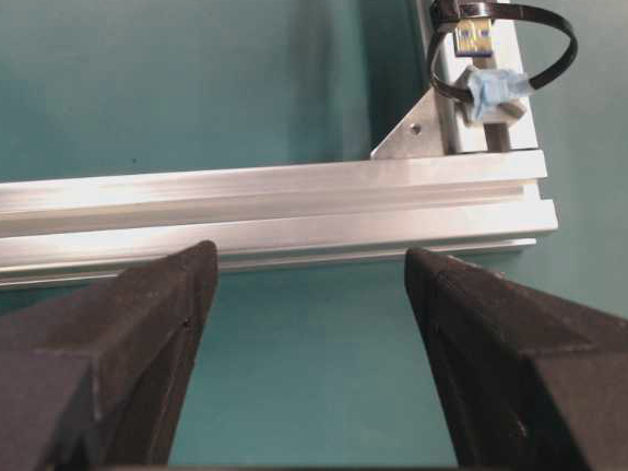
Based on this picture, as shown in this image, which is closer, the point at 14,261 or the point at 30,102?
the point at 14,261

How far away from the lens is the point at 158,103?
267mm

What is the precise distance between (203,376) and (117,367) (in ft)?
0.48

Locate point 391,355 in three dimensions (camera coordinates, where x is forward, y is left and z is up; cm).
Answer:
(25.1, -2.8, -4.3)

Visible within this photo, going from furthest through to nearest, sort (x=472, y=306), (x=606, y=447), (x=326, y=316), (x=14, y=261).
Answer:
(x=326, y=316), (x=14, y=261), (x=472, y=306), (x=606, y=447)

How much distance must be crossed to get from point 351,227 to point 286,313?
42mm

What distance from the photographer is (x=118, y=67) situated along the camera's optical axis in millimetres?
270

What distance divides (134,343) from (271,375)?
0.466 ft

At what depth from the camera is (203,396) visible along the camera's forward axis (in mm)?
241

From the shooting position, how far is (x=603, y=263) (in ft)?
0.89

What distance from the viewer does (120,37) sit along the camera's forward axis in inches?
10.75

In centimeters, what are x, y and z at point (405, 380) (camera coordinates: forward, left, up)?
(24.9, -3.3, -5.2)

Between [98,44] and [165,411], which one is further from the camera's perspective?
[98,44]

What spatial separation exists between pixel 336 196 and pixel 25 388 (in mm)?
158

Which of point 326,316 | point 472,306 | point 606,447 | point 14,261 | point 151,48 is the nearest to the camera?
point 606,447

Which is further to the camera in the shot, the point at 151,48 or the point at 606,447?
the point at 151,48

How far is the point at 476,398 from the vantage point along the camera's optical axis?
128mm

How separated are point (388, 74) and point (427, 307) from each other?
6.17 inches

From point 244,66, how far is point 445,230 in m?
0.10

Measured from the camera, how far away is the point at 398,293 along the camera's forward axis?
258 mm

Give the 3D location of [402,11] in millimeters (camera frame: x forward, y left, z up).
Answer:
(290, -37, 93)

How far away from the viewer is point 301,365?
24.7 centimetres

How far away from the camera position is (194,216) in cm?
23.3
